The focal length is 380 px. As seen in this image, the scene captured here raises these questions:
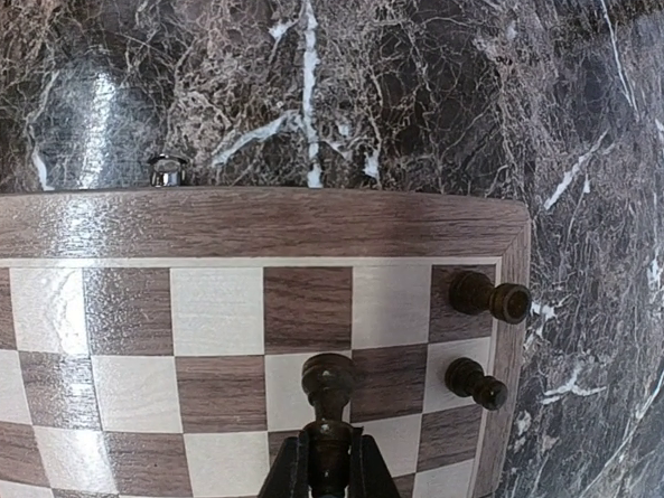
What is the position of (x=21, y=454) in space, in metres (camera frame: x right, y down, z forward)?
(-0.121, 0.080, 0.100)

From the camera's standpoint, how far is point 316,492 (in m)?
0.066

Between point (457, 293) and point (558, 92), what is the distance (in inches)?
5.73

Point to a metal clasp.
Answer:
(166, 169)

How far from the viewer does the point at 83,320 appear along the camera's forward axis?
0.355ft

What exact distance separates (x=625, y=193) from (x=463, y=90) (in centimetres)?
14.4

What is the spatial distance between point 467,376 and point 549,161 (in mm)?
127

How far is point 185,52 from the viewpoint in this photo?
0.135 metres

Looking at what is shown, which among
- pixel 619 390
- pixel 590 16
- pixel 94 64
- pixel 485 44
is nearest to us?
pixel 94 64

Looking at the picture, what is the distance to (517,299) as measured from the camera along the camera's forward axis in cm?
11.5

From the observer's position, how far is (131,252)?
112 mm

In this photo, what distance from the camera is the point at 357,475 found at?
7.1 cm

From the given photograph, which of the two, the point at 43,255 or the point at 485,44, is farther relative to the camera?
the point at 485,44

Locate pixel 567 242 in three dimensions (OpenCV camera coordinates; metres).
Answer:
(0.133, -0.004, 0.189)

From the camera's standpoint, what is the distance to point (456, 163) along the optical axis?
0.167 meters

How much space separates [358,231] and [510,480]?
19.1 cm

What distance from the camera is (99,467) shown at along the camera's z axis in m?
0.109

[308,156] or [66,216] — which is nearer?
[66,216]

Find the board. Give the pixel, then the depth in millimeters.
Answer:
(302, 221), 126 millimeters
